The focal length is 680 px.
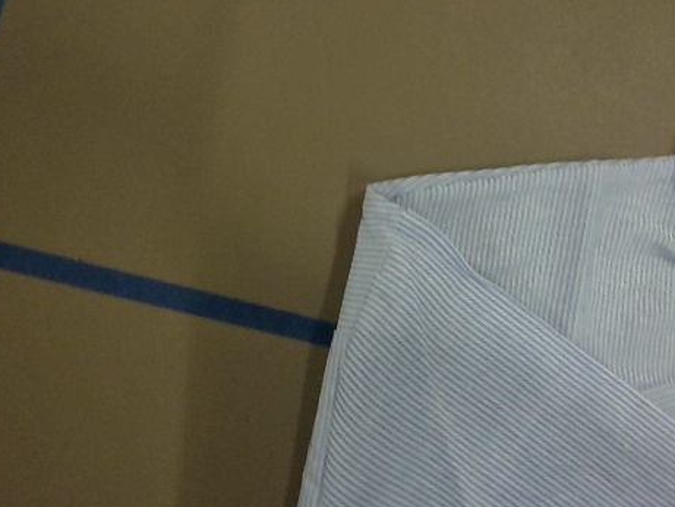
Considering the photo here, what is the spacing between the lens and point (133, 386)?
10.57 inches

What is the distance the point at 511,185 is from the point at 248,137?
0.11 metres

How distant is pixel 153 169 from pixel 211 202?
26 mm

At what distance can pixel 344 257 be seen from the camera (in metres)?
0.28

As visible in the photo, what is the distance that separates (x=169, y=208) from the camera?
271mm

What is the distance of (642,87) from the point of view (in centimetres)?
30.3

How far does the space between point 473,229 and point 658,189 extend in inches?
3.59

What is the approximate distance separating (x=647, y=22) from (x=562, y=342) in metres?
0.15

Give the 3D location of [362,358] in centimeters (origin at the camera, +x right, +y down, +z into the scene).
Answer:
(1.0, 4.2, 27.4)

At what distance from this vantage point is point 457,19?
0.951 ft

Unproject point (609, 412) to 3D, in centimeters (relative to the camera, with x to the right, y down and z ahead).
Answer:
(11.2, 6.6, 27.7)

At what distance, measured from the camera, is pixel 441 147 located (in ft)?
0.94

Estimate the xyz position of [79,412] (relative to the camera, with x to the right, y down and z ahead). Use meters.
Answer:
(-0.097, 0.060, 0.266)

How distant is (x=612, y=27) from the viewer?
0.30m

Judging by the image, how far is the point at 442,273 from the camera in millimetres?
272

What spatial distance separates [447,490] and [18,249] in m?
0.19

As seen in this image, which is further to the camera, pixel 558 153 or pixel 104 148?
pixel 558 153

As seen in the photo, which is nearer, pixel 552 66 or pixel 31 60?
pixel 31 60

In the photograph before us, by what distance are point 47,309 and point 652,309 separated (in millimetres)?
251

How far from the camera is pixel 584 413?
0.908 feet

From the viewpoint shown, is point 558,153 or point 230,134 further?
point 558,153
